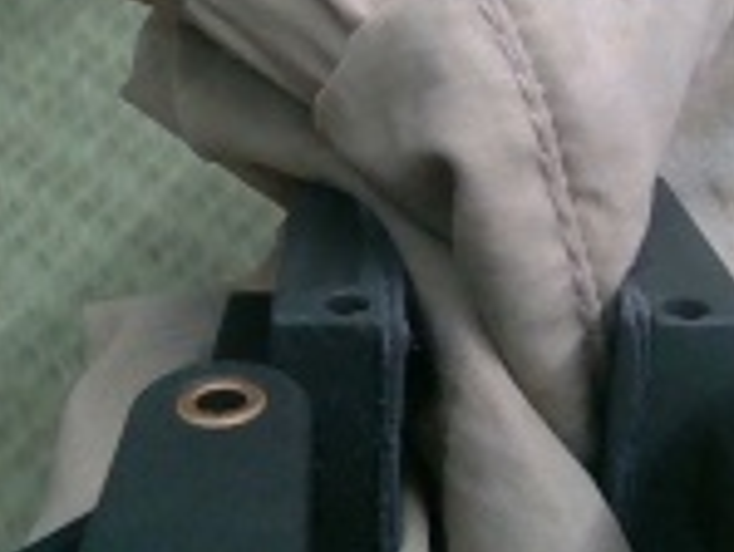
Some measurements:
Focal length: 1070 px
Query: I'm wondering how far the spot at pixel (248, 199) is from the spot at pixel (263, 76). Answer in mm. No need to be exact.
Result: 266 millimetres.
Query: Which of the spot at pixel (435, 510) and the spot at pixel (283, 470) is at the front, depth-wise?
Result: The spot at pixel (283, 470).
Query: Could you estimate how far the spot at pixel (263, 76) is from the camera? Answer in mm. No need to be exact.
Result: 95 millimetres.
